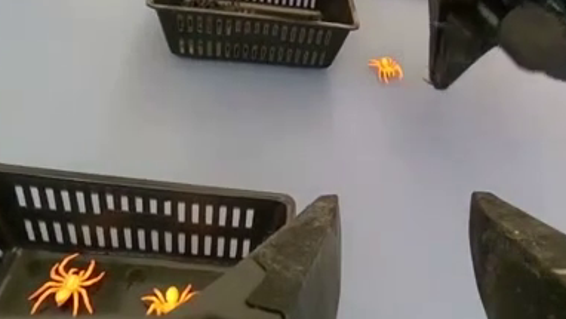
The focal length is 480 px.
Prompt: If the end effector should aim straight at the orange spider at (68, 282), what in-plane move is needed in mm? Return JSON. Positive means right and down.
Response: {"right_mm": -154, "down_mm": 95}

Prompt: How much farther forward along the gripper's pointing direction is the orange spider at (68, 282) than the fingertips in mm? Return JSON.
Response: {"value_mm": 103}

